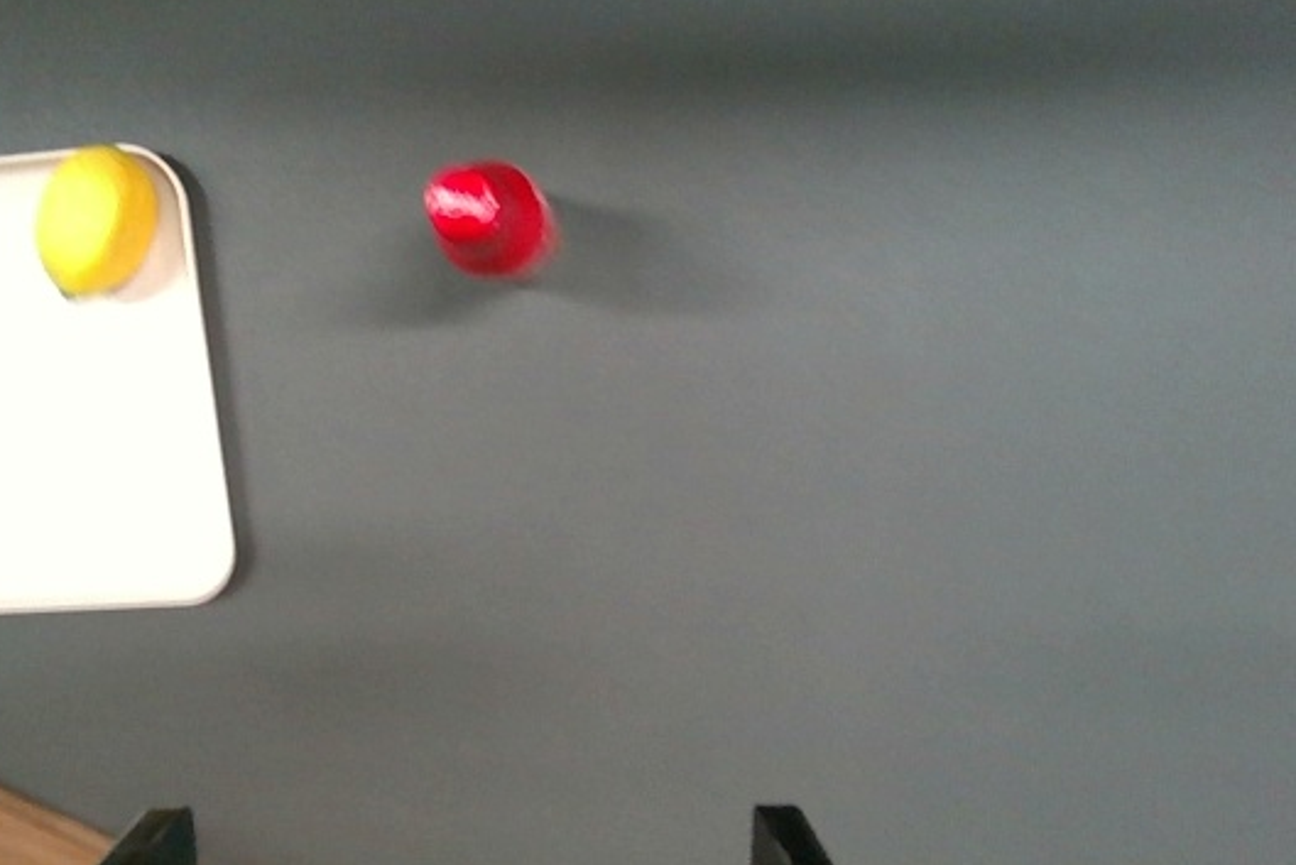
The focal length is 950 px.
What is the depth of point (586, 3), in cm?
49.4
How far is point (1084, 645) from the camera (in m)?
0.539
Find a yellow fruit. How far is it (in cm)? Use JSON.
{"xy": [101, 202], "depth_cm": 48.5}
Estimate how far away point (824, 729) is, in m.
0.559
